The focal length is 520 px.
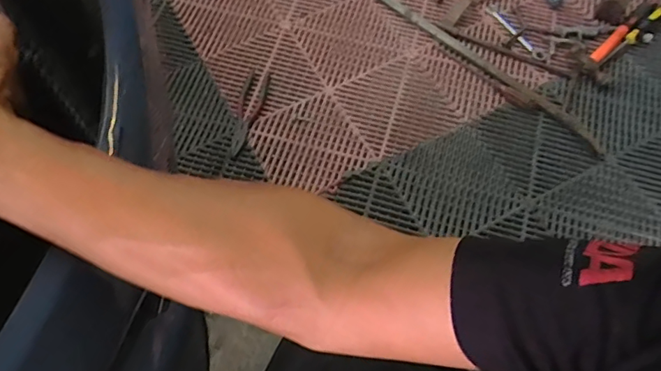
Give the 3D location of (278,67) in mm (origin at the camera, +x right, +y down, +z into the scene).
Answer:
(-111, -249, 1096)

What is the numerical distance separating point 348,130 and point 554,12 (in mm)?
565

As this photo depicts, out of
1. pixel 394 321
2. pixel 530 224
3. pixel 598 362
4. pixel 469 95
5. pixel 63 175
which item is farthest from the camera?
pixel 469 95

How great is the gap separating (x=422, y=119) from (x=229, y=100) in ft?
1.304

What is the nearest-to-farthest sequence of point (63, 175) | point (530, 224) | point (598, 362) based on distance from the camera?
1. point (598, 362)
2. point (63, 175)
3. point (530, 224)

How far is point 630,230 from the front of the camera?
3.229ft

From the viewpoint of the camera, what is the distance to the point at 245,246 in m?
0.297

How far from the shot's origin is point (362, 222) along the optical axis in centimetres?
32.3

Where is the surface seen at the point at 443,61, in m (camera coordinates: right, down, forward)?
(0.241, -0.266, 1.112)

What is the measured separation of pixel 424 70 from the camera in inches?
43.60

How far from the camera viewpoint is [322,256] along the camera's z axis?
30.0 cm

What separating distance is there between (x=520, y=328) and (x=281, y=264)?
130mm

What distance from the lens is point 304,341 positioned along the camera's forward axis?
304 mm

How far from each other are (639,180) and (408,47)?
1.759 feet

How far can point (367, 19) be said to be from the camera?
117.1 centimetres

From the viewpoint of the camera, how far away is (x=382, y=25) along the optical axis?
1168mm

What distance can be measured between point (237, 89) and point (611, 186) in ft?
2.522

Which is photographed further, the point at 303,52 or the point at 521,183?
the point at 303,52

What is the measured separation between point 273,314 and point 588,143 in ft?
3.077

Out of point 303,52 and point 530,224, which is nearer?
point 530,224

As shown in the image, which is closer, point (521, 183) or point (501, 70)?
point (521, 183)

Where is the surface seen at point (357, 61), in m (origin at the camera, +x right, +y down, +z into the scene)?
(0.057, -0.266, 1.115)

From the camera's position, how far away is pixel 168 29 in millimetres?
1144
